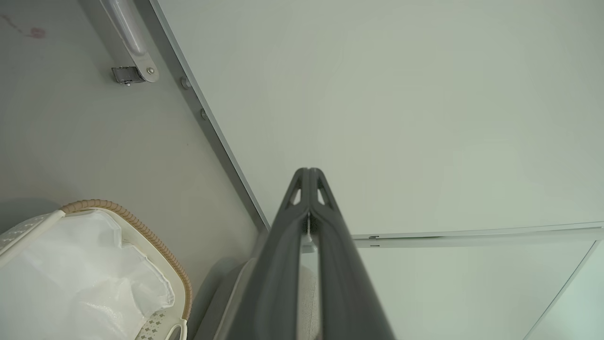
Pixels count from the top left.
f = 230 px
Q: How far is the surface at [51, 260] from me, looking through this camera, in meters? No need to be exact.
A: 0.31 m
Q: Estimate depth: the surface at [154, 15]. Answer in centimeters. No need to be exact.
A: 60 cm
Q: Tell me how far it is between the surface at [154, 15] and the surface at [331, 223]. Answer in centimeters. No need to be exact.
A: 78 cm
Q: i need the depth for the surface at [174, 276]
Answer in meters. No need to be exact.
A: 0.42 m
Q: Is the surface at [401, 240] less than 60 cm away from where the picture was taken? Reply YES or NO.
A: NO
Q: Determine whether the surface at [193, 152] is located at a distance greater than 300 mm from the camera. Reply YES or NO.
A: YES
